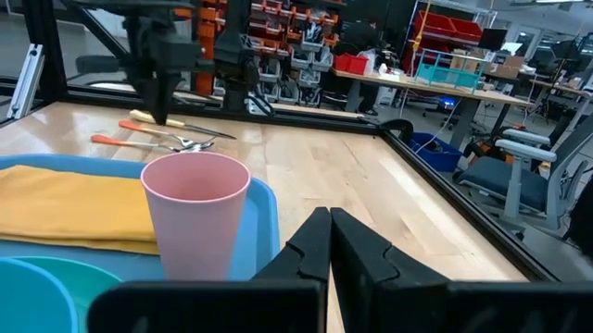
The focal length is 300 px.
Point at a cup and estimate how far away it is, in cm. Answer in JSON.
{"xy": [195, 181], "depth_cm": 26.1}
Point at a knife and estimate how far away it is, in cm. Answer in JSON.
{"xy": [136, 115], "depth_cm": 56.1}
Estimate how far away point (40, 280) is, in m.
0.158
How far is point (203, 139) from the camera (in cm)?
53.6
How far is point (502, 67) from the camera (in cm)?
323.9
